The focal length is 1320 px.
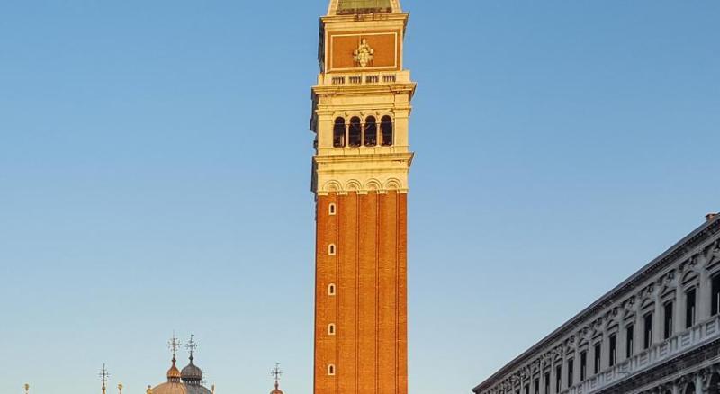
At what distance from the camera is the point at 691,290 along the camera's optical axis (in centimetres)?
4862

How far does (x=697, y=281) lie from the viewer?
47750 millimetres

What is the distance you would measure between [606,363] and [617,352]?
6.44 ft

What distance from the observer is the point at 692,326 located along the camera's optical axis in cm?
4756

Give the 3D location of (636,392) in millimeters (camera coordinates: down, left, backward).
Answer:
(7970, -11268, -53656)

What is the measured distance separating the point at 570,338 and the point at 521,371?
47.6 ft

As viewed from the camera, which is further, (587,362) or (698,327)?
(587,362)

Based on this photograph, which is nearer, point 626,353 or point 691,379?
point 691,379

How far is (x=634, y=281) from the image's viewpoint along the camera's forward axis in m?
54.5

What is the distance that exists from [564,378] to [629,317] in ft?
39.7

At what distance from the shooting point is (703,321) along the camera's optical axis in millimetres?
46344

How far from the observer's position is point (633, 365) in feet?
179

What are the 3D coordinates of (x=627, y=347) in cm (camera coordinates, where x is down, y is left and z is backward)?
(641, -1138, -5603)

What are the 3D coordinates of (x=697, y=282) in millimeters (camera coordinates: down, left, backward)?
(3120, -12236, -47844)

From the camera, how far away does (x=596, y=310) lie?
198ft

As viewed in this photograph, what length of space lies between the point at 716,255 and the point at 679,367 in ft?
16.2

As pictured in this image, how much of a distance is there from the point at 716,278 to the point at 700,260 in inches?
61.2

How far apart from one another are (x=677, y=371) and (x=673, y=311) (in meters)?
2.63

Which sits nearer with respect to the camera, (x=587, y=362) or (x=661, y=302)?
(x=661, y=302)

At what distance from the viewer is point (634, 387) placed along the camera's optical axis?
177 ft

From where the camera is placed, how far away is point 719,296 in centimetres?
4572
